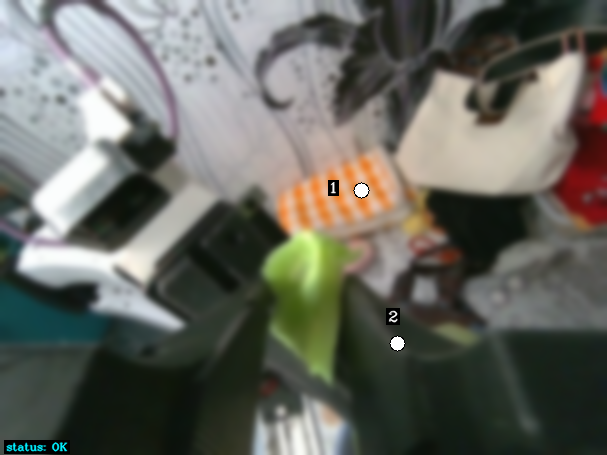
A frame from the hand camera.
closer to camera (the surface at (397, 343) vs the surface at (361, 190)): surface at (397, 343)
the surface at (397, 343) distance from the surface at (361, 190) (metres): 0.655
